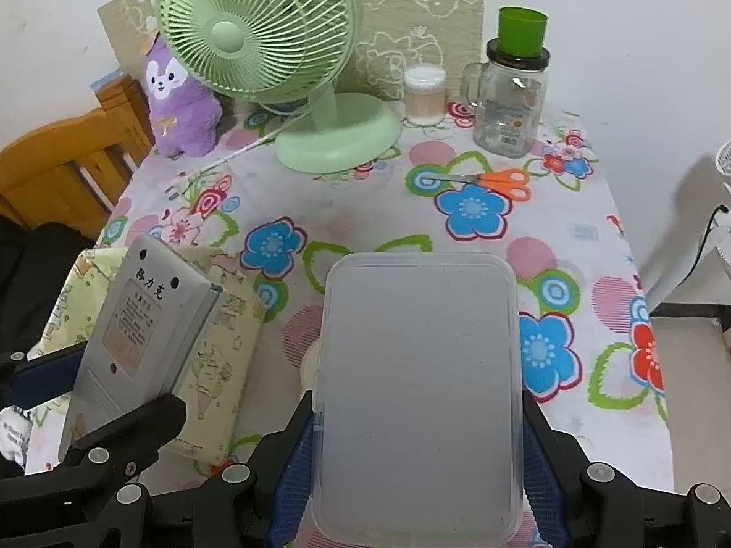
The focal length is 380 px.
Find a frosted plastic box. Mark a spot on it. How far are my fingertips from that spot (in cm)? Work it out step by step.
Where the fingertips would meet: at (421, 407), depth: about 12.9 cm
Frosted plastic box: at (419, 416), depth: about 9.6 cm
Ahead = object depth - fingertip depth = 9.6 - 12.9 = -3.3 cm
Right of the fingertips: about -0.1 cm
Down from the fingertips: about -0.7 cm
Distance = sqrt(ahead^2 + right^2 + down^2) = sqrt((-3.3)^2 + (-0.1)^2 + (-0.7)^2) = 3.4 cm
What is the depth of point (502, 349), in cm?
10.1
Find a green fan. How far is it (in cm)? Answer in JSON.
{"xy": [258, 1], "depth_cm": 21.2}
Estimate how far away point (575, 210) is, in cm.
40.6
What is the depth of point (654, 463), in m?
0.265
